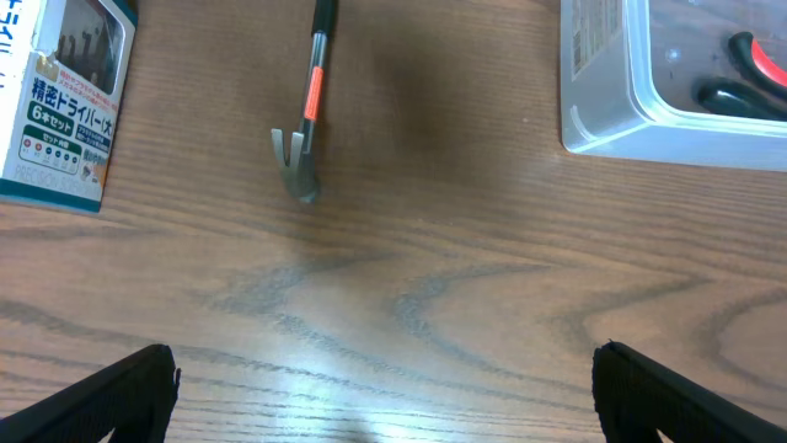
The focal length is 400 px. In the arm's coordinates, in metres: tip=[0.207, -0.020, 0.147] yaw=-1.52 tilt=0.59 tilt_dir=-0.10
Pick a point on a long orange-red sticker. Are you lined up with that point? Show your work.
Long orange-red sticker: pixel (315, 87)
Where the gripper would land: (370, 307)
Offset right in the picture ≈ -0.035 m
Offset up in the picture ≈ 0.131 m
Picture right, in the arm's axes = (cos(yaw), sin(yaw)) = (cos(-1.52), sin(-1.52)) = (0.051, -0.999)
Picture up, in the arm's axes = (-sin(yaw), cos(yaw)) = (0.999, 0.051)
Move = offset right * picture right + offset up * picture up = -0.035 * (0.051, -0.999) + 0.131 * (0.999, 0.051) = (0.129, 0.042) m
Target = tip + move = (0.207, -0.020) + (0.129, 0.042) = (0.336, 0.022) m
Distance to move = sqrt(0.129^2 + 0.042^2) = 0.136 m
Lined up (within 0.02 m)? 0.136 >= 0.02, so no
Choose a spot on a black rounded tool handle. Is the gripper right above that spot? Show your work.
Black rounded tool handle: pixel (321, 28)
Where the gripper would land: (370, 307)
Offset right in the picture ≈ -0.034 m
Offset up in the picture ≈ 0.174 m
Picture right, in the arm's axes = (cos(yaw), sin(yaw)) = (cos(-1.52), sin(-1.52)) = (0.051, -0.999)
Picture up, in the arm's axes = (-sin(yaw), cos(yaw)) = (0.999, 0.051)
Move = offset right * picture right + offset up * picture up = -0.034 * (0.051, -0.999) + 0.174 * (0.999, 0.051) = (0.172, 0.043) m
Target = tip + move = (0.207, -0.020) + (0.172, 0.043) = (0.379, 0.023) m
Distance to move = sqrt(0.172^2 + 0.043^2) = 0.177 m
Lined up (within 0.02 m)? 0.177 >= 0.02, so no
